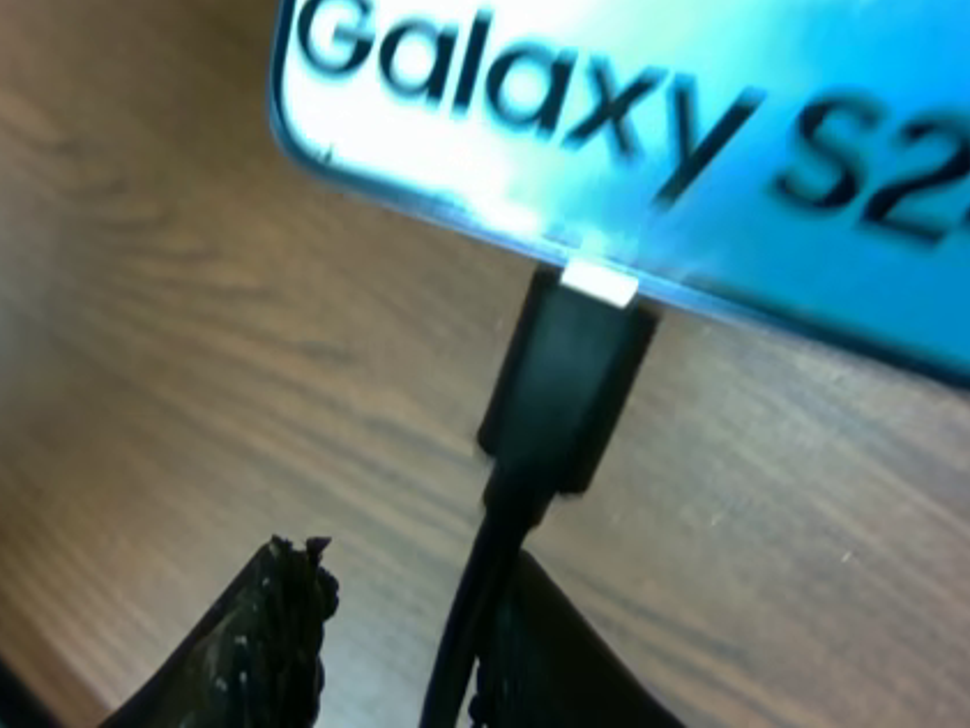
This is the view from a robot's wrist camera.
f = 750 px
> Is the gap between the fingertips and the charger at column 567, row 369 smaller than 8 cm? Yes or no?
Yes
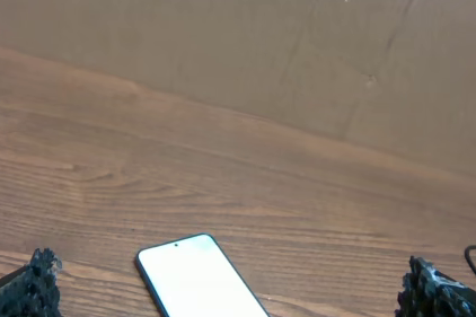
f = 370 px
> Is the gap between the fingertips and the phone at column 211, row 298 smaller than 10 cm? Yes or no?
No
